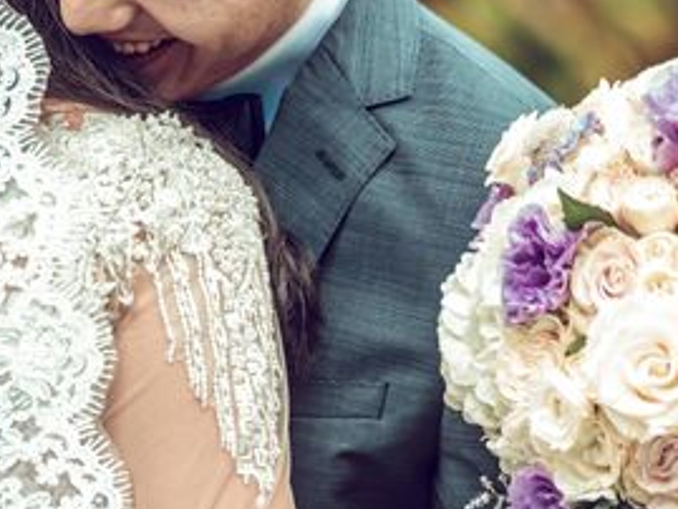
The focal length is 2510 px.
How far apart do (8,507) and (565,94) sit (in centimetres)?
583

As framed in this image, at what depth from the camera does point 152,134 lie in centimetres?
290

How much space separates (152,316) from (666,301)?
567 mm

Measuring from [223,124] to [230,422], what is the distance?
0.64 m

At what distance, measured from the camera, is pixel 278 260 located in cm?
303

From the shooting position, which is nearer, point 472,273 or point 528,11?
point 472,273

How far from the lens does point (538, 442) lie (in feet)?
8.75

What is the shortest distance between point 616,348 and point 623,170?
239 millimetres

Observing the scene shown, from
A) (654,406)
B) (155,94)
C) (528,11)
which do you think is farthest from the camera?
(528,11)

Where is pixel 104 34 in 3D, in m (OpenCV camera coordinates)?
(-0.28, -0.26, 2.98)

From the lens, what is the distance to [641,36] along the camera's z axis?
860 cm

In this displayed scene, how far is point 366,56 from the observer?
10.8ft

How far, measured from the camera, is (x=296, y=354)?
10.2 feet

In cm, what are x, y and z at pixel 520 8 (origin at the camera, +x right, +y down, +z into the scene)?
(61, -82, 837)

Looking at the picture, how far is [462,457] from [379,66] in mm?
531

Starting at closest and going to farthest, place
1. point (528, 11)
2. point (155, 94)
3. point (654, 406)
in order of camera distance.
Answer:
point (654, 406)
point (155, 94)
point (528, 11)

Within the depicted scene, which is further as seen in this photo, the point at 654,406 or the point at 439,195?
the point at 439,195

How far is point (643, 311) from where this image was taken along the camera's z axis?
8.60 ft

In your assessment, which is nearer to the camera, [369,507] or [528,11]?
[369,507]

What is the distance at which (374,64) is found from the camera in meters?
3.29

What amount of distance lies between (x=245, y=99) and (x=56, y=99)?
412 millimetres

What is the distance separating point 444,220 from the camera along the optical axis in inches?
126

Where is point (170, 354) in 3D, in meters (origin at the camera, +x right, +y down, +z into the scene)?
(-0.19, 0.11, 2.75)
